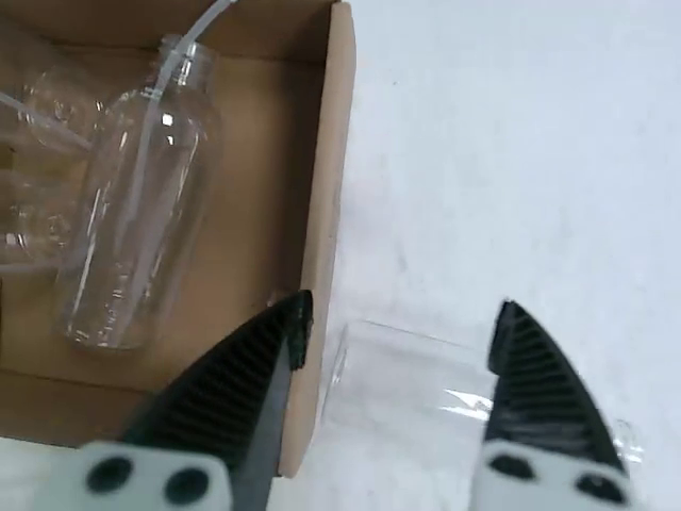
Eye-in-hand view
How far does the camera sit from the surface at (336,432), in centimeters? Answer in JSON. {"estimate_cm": 20.6}
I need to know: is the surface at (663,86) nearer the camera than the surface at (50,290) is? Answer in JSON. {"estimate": true}
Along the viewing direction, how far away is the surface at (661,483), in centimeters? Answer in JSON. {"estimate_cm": 19.0}
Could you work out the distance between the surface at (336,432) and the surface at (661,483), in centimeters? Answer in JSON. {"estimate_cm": 13.0}
